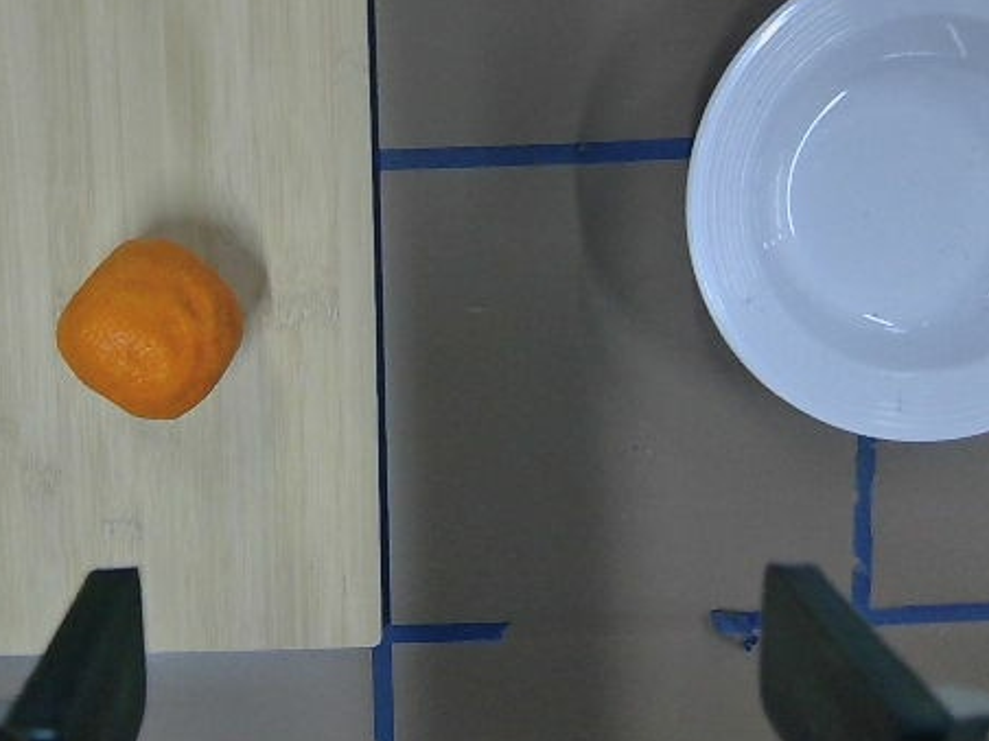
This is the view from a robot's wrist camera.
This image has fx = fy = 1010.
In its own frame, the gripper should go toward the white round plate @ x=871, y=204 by 220 millimetres to the right and 36 millimetres up.
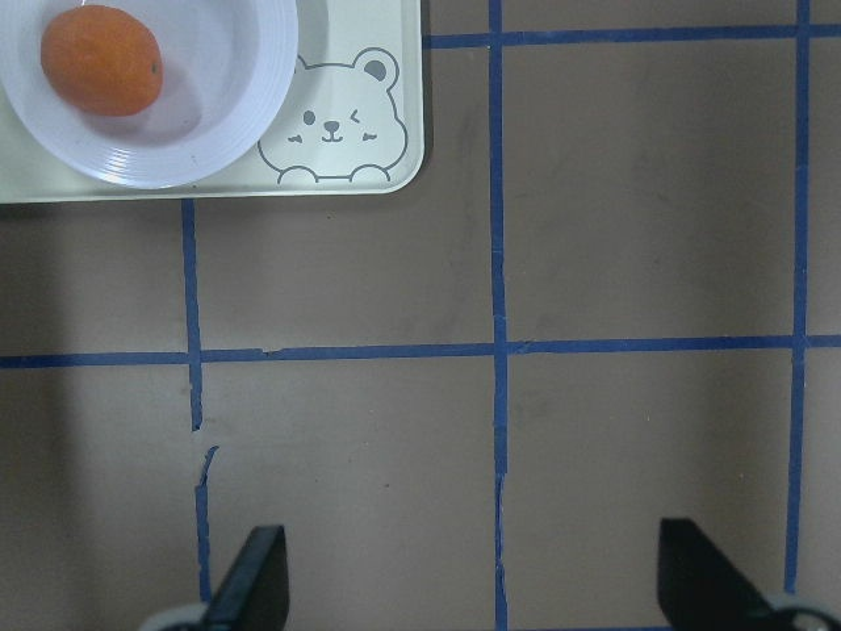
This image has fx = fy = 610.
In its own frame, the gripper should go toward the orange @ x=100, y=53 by 229 millimetres to the left and 210 millimetres up.
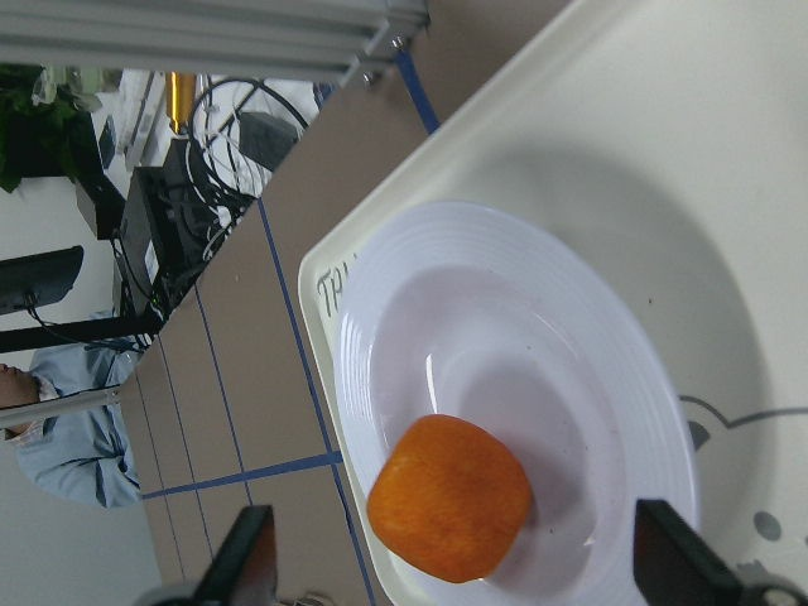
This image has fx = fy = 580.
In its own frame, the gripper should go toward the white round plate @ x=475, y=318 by 24 millimetres to the right and 36 millimetres up.
